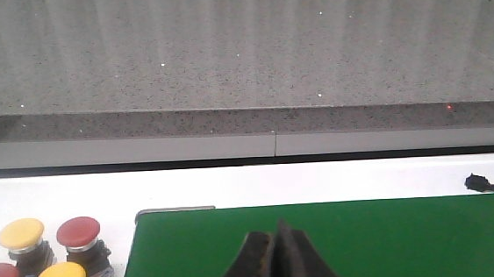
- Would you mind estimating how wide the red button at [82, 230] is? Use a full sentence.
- Edge to edge, the red button at [82, 230] spans 1.5 in.
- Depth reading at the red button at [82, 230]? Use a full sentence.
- From the look of it, the red button at [82, 230] is 16.2 in from the camera.
